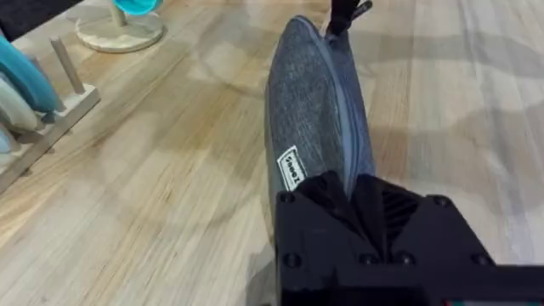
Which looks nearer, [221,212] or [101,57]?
[221,212]

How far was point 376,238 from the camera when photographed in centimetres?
11.4

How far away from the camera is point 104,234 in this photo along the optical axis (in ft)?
0.750

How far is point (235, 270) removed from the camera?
22.4 cm

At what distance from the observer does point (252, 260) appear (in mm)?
230

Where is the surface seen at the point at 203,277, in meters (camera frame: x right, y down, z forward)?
(-0.047, 0.086, 0.218)

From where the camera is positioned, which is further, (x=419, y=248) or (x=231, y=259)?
(x=231, y=259)

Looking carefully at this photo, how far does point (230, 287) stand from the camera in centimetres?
21.6

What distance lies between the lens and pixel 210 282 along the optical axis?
0.217 metres

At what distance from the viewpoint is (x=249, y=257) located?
23.1 centimetres

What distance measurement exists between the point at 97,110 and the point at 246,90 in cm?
15.3

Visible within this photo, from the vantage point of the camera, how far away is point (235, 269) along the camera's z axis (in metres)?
0.225

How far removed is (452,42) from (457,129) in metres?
0.207

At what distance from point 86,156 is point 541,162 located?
0.458m

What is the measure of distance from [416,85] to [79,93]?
0.382 m

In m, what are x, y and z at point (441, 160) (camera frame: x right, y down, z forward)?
(0.177, 0.004, 0.319)

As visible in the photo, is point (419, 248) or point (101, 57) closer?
point (419, 248)

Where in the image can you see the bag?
(319, 119)
